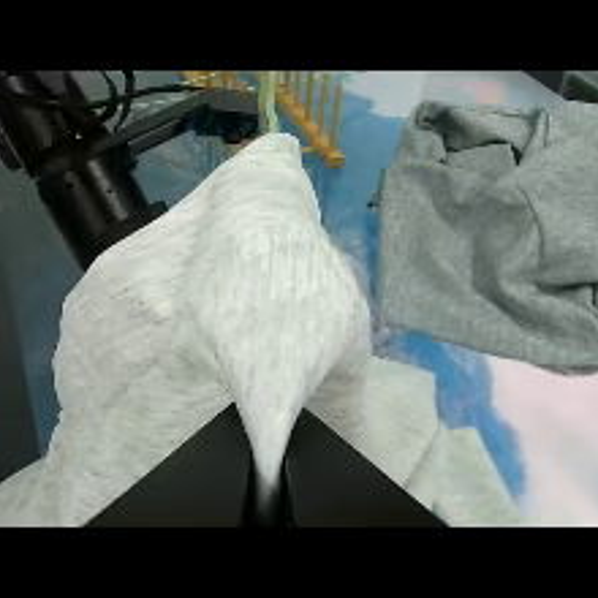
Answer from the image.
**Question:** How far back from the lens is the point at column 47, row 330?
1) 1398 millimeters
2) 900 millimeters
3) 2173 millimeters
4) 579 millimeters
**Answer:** 4) 579 millimeters

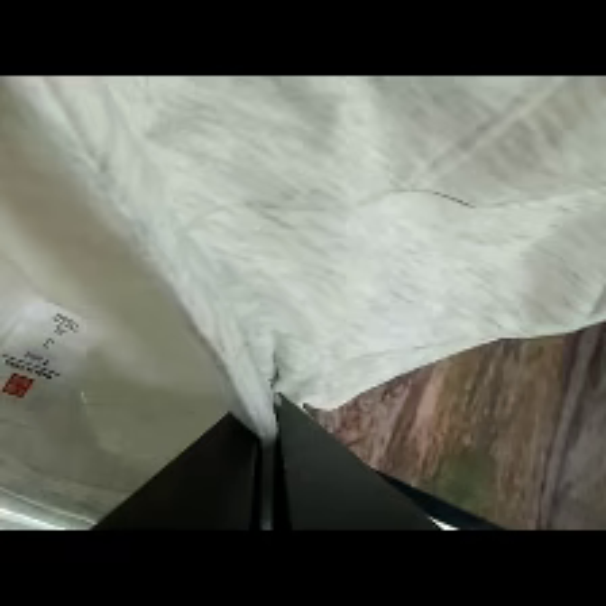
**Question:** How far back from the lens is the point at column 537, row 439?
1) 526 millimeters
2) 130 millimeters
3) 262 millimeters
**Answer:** 3) 262 millimeters

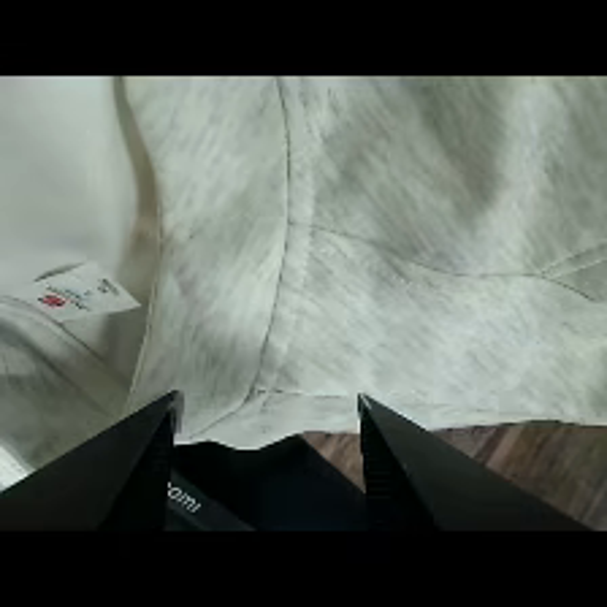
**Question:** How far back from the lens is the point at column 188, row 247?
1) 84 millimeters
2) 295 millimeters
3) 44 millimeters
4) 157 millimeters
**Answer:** 4) 157 millimeters

